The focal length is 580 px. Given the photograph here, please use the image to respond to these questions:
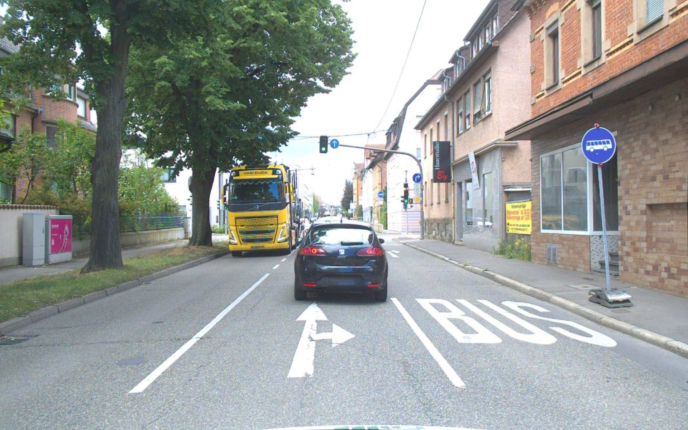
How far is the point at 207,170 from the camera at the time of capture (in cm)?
2430

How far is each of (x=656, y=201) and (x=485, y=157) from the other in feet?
40.9

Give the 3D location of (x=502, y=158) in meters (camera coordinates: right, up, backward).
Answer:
(5.66, 1.85, -21.37)

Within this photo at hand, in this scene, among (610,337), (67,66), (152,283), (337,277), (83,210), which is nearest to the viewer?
(610,337)

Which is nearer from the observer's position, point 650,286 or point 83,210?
point 650,286

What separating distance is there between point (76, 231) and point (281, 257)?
25.4 ft

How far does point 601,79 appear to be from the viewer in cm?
1339

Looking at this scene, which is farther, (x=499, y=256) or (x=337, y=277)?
(x=499, y=256)

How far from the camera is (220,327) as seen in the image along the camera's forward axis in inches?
329

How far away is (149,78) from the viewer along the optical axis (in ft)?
79.3

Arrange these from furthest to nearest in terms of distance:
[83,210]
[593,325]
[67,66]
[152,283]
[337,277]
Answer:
[83,210]
[67,66]
[152,283]
[337,277]
[593,325]

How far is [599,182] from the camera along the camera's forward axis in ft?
45.7

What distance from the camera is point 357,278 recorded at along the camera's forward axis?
32.7ft

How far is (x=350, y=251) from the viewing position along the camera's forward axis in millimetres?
9954

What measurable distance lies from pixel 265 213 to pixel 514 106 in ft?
34.6

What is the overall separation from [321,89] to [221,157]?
566cm

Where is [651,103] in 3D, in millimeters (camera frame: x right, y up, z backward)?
(5858, 1997, -11236)

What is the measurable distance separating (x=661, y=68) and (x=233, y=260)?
1683 cm

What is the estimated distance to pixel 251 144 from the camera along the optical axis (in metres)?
25.8

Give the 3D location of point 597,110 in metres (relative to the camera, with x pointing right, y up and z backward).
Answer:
(5.59, 2.16, -13.03)

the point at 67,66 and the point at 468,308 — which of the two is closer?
the point at 468,308

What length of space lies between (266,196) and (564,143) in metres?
14.2

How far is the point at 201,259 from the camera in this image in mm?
21080
